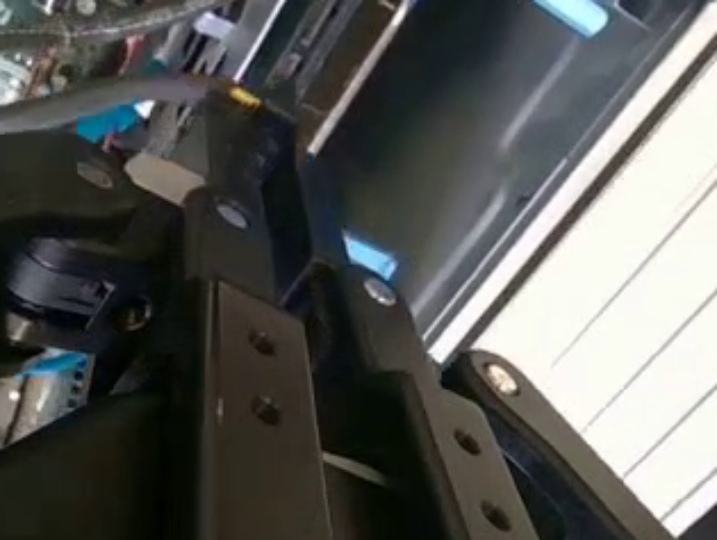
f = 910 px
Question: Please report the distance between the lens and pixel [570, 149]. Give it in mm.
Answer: Roughly 199mm.

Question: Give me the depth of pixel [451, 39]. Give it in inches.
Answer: Its depth is about 11.0in.

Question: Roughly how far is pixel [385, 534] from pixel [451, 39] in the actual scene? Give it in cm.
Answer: My estimate is 21.2cm.

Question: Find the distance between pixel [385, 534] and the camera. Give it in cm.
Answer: It's roughly 9.1cm from the lens.

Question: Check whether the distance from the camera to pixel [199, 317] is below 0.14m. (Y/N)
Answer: Y

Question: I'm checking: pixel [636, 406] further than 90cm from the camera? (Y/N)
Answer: N

